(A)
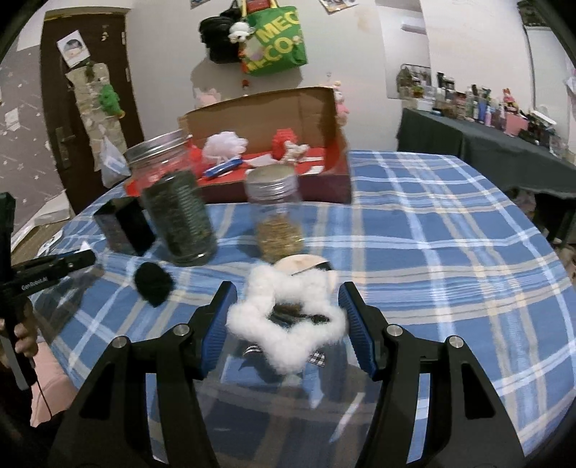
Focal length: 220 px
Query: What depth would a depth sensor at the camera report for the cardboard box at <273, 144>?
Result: 42.3 cm
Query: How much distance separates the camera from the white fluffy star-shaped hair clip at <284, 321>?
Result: 11.0 cm
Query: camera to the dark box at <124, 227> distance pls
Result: 20.8 cm
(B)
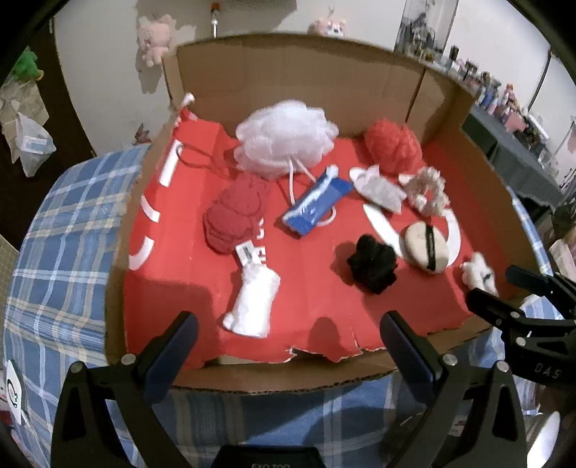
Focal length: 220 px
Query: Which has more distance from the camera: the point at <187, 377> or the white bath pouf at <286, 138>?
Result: the white bath pouf at <286, 138>
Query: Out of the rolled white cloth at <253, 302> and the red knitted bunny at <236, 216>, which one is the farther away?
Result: the red knitted bunny
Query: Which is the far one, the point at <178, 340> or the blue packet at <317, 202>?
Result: the blue packet at <317, 202>
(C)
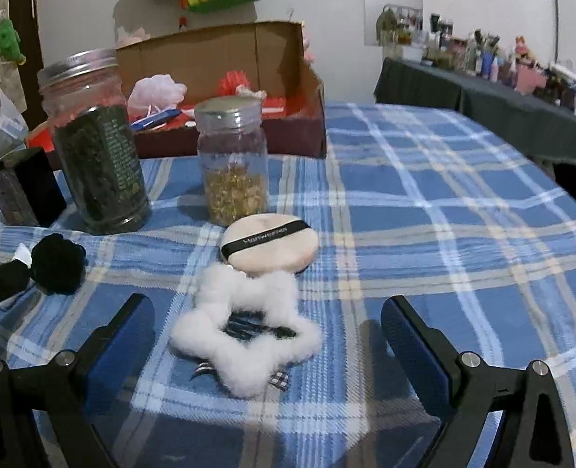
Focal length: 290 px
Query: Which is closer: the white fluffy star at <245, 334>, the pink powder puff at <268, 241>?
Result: the white fluffy star
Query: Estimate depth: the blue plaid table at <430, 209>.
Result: 19.0 cm
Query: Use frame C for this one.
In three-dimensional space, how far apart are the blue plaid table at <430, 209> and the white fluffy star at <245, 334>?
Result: 15.3 cm
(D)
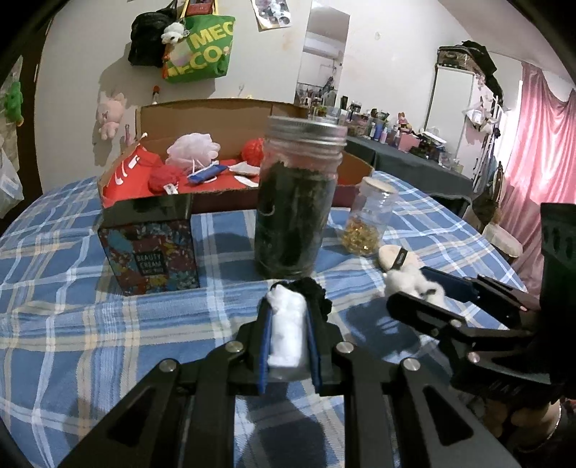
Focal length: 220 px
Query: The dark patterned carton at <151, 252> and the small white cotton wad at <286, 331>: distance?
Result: 10.3 cm
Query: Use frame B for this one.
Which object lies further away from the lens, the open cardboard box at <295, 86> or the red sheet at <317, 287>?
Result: the open cardboard box
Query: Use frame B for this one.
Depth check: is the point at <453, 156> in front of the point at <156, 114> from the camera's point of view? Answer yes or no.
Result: yes
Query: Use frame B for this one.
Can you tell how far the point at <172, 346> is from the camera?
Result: 7.6 cm
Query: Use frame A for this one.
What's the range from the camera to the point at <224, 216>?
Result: 26.7 cm
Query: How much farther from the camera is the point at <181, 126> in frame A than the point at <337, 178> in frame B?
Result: 26.0 cm
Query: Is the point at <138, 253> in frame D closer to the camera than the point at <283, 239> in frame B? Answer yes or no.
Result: yes
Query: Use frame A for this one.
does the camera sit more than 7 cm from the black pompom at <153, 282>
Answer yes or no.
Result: yes
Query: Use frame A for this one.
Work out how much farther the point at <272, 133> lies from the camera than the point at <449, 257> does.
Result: 31.5 cm
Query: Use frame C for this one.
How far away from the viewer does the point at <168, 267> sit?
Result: 15.7 cm
